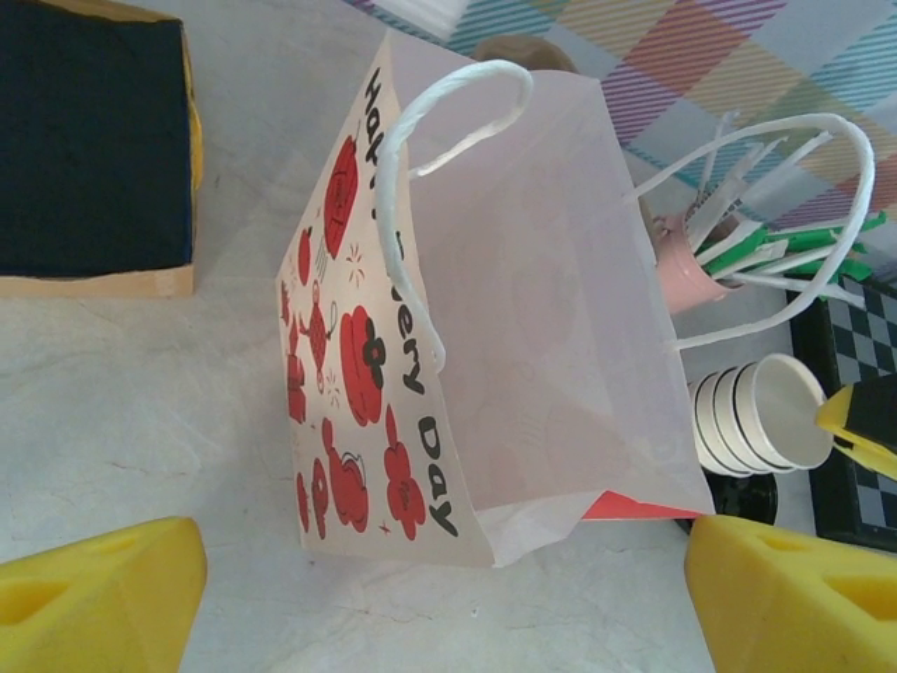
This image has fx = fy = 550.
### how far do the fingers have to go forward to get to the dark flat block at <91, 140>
Close to 33.1 centimeters.

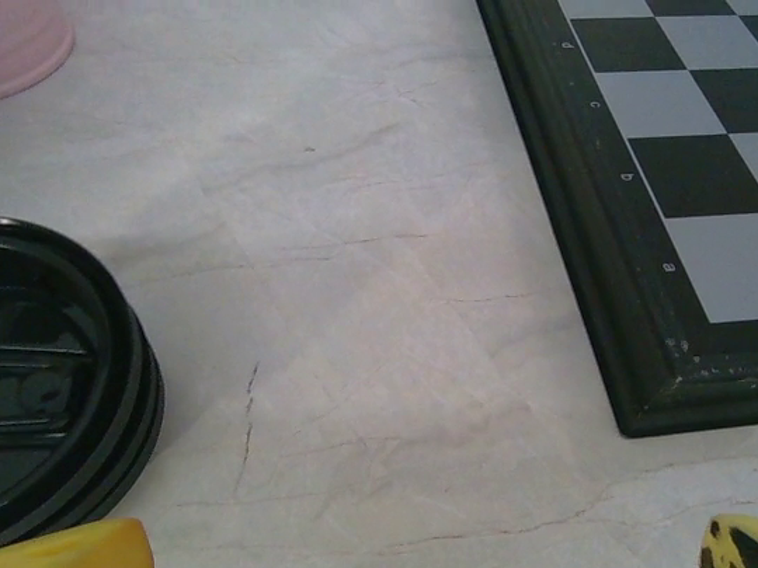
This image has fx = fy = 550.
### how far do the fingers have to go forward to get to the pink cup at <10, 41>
Close to 20.9 centimeters.

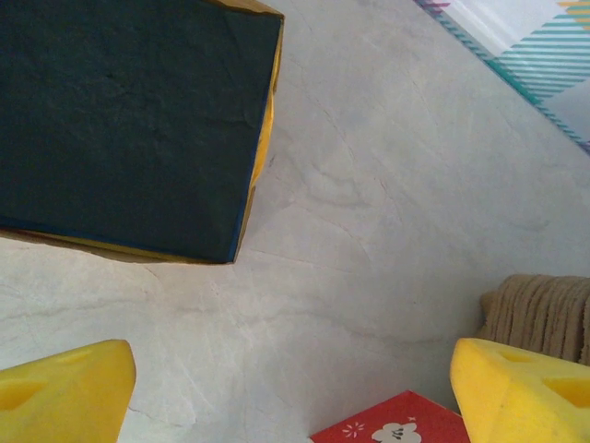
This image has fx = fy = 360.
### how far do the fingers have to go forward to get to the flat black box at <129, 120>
Close to 20.1 centimeters.

